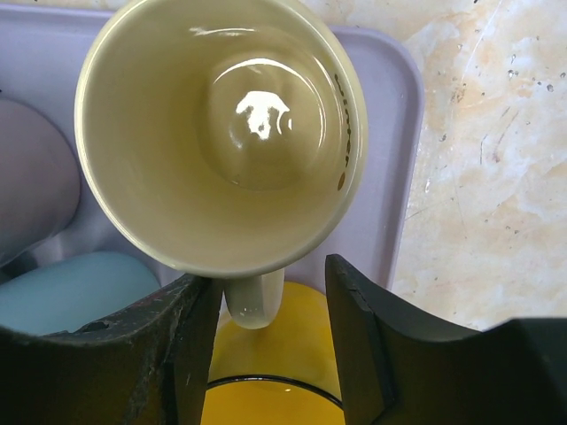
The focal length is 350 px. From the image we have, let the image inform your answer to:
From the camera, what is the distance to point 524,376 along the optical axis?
0.04 metres

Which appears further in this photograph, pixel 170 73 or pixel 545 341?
pixel 170 73

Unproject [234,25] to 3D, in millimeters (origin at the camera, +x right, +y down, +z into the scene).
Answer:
(-15, -58, 105)

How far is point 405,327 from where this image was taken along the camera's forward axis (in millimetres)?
75

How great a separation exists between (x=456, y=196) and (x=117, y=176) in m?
0.17

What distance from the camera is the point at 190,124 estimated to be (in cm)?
13.8

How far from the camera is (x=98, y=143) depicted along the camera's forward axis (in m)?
0.10

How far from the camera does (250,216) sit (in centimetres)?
13.2

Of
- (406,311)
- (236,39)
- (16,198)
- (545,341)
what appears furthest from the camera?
(16,198)

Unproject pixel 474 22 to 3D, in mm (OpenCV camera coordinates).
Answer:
(91, -92, 164)

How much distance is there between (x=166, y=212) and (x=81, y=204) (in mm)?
119

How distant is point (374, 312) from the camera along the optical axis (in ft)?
0.28

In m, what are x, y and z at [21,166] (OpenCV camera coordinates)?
(-0.117, -0.022, 0.154)

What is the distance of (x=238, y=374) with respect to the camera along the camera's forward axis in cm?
12.7

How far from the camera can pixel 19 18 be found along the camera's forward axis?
6.90 inches

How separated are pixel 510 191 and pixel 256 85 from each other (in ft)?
0.48

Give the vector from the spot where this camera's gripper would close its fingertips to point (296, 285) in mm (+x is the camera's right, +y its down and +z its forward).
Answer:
(11, 20, 51)

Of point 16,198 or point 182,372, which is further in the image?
point 16,198

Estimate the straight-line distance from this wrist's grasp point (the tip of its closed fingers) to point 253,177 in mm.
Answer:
40

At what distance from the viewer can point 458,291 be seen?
0.670ft

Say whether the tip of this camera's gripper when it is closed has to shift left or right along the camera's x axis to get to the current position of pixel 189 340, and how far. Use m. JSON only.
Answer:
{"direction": "left", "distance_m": 0.022}

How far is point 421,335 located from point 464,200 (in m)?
0.14

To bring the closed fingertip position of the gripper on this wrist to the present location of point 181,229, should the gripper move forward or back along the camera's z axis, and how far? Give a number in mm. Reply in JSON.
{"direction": "back", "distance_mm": 35}

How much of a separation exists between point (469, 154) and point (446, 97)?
0.03 metres

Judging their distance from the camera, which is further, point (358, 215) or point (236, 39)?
point (358, 215)

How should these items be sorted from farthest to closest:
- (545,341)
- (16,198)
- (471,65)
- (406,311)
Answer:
(471,65), (16,198), (406,311), (545,341)

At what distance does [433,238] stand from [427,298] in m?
0.04
